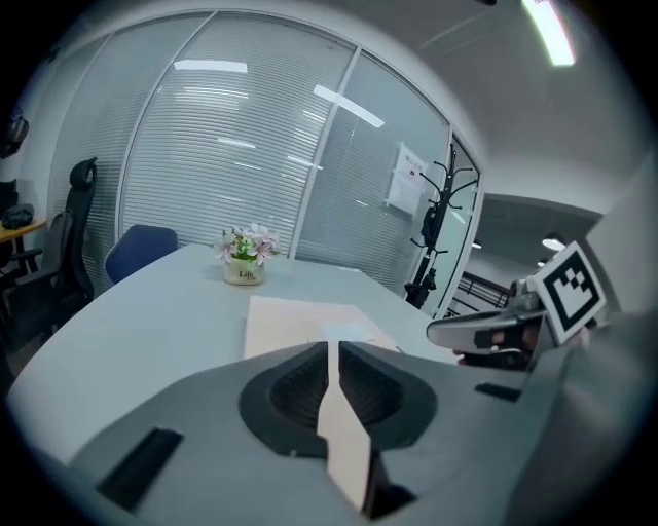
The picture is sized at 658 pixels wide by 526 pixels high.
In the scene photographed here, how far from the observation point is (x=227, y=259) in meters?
0.350

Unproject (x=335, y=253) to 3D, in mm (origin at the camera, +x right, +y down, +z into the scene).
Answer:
(33, -59, 962)

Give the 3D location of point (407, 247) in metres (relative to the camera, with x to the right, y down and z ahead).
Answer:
(0.627, -0.127, 1.170)

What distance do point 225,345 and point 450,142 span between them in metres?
2.006

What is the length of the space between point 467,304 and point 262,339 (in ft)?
8.078

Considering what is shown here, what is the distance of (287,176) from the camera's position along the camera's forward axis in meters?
0.724

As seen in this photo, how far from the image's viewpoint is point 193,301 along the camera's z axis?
271 mm

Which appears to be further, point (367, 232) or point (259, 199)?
point (367, 232)

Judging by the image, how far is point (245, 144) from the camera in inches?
23.40

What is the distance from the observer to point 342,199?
0.872 meters

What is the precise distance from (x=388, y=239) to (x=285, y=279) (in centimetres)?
82.4

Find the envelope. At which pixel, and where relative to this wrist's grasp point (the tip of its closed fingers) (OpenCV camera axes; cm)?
(299, 317), offset (-5.9, 3.8, 13.4)

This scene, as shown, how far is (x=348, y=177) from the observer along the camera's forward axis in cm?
83.9

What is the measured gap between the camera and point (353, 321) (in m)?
0.282

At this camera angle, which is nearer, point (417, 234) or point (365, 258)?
point (365, 258)

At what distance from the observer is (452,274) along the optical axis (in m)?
1.665

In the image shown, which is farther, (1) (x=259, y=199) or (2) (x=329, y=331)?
(1) (x=259, y=199)

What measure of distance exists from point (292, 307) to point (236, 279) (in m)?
0.240
